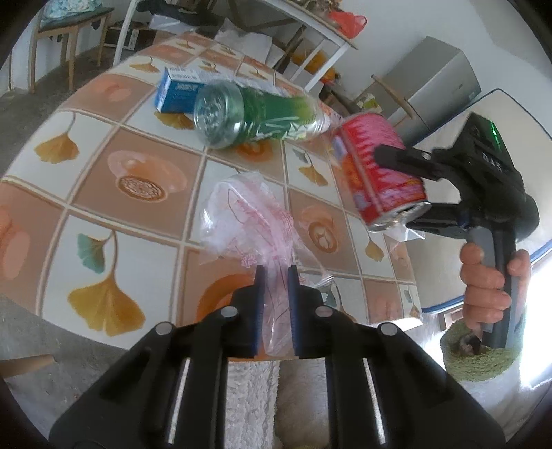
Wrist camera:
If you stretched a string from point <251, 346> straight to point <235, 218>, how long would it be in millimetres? Roughly 94 millimetres in a straight line.
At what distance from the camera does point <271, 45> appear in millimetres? Estimated at 1143 millimetres.
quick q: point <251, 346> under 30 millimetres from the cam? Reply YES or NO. NO.
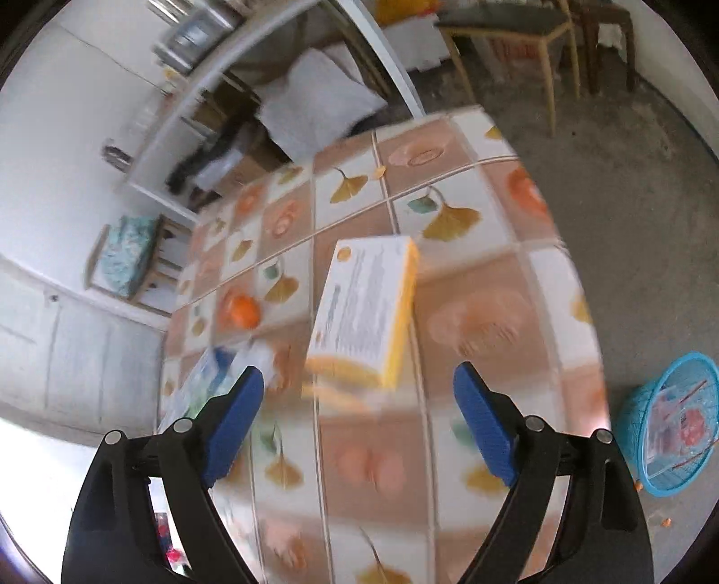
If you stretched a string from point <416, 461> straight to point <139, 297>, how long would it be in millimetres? Roughly 1499 millimetres in a straight line.
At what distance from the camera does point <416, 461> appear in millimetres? Estimated at 171 millimetres.
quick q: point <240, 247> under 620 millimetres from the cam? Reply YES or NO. YES.
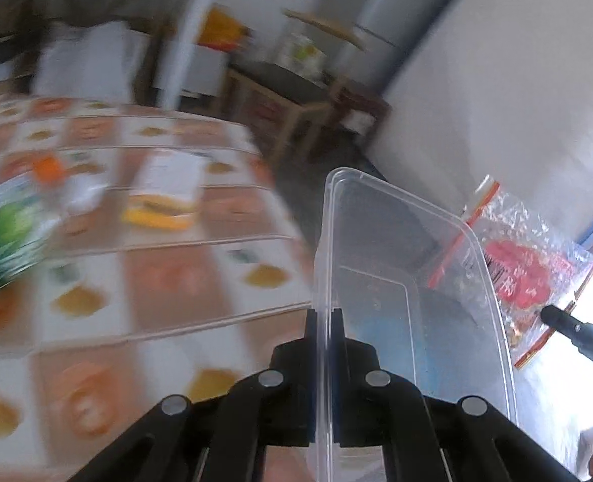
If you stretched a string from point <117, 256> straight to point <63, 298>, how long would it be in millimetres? Roughly 73 millimetres in a straight line.
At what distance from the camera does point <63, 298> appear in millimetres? Estimated at 216 millimetres.
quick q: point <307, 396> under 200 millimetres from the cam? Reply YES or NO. YES.
